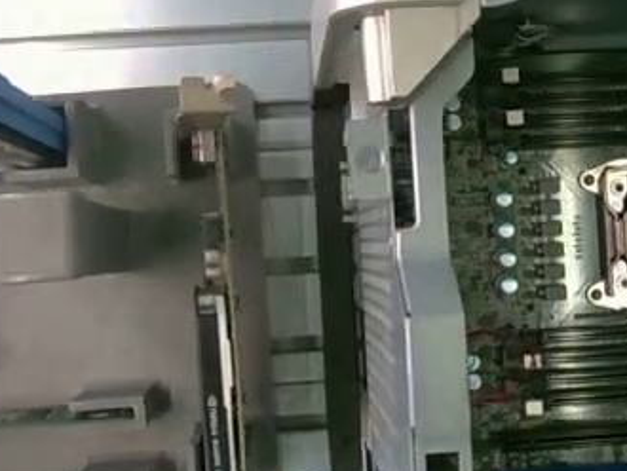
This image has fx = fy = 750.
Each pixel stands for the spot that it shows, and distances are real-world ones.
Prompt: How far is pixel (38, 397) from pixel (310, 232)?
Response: around 15.7 cm

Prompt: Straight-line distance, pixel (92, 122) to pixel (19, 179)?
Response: around 4.6 cm

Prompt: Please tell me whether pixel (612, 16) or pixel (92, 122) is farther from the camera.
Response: pixel (92, 122)

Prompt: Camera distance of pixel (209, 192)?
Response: around 37.1 cm

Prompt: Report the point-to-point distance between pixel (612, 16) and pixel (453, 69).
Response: around 11.2 cm

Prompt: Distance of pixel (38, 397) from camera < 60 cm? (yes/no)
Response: yes

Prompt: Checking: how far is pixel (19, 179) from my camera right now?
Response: around 33.3 cm

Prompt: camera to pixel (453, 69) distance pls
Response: around 23.1 cm

